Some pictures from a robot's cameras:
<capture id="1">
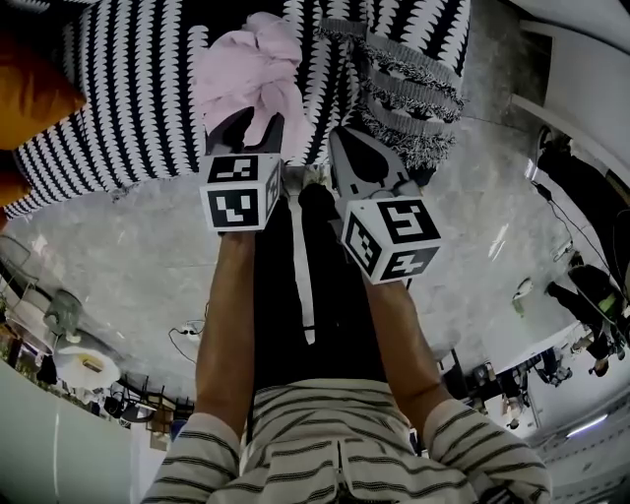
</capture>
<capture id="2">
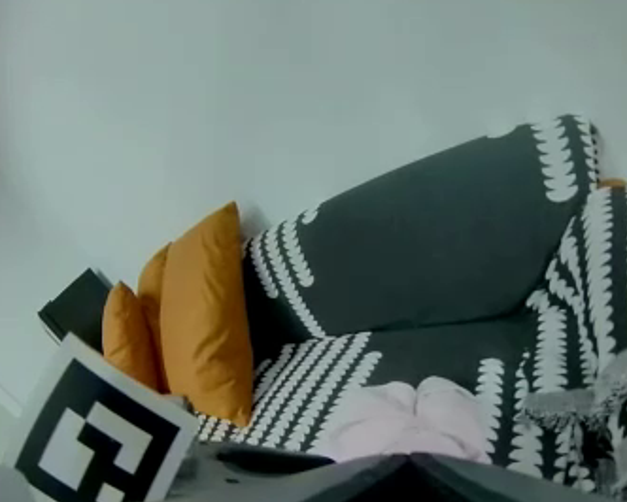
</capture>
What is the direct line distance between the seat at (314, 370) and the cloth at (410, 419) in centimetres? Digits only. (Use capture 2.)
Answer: 38.8
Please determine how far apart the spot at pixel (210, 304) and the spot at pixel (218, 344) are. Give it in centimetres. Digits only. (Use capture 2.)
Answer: 9.3
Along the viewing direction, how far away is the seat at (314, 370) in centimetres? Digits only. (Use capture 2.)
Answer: 63.9
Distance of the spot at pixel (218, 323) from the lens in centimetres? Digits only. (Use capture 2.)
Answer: 67.9
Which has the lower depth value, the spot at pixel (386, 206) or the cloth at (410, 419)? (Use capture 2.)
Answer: cloth at (410, 419)
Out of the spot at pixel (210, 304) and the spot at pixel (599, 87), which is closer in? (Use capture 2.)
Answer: spot at pixel (599, 87)
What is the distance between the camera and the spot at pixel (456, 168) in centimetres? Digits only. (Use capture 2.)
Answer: 42.6
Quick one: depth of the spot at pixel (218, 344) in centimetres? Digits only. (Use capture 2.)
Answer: 66.9
